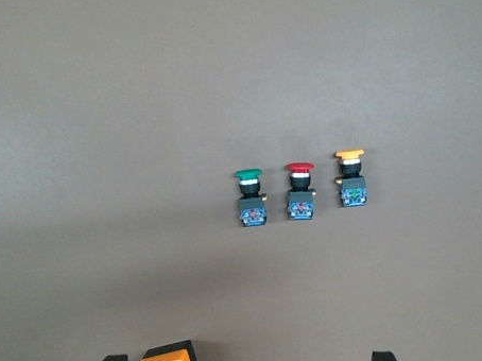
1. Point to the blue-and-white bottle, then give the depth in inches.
not in this picture
2. So if I just push forward from here, do I pass within 0.9 in of the green-capped button seen at (251,196)?
no
